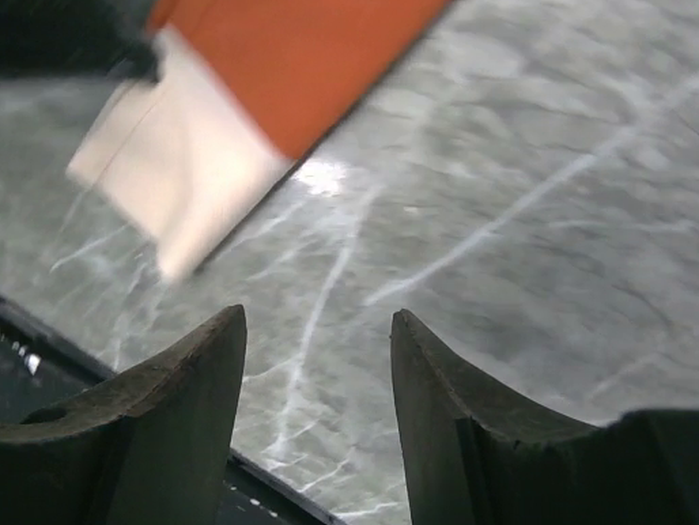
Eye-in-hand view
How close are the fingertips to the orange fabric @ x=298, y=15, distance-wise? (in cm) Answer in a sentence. The separation between the fingertips and the orange fabric measures 10.8 centimeters.
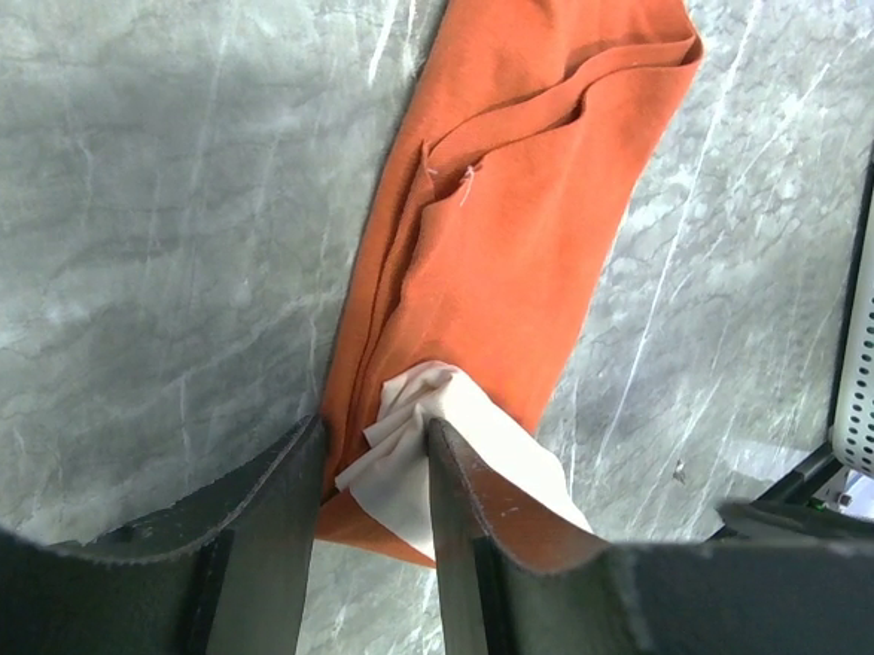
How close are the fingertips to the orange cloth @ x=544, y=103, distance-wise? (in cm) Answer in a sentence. The separation between the fingertips and the orange cloth measures 9.7 centimeters.
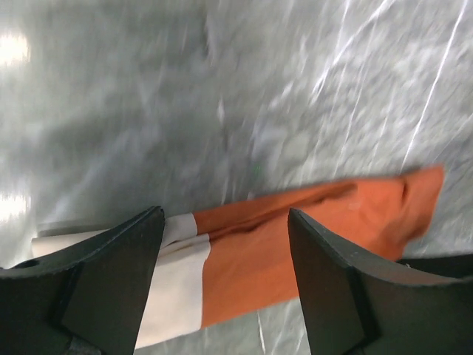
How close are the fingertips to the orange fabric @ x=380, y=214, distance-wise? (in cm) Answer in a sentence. The separation between the fingertips and the orange fabric measures 14.4 centimeters.
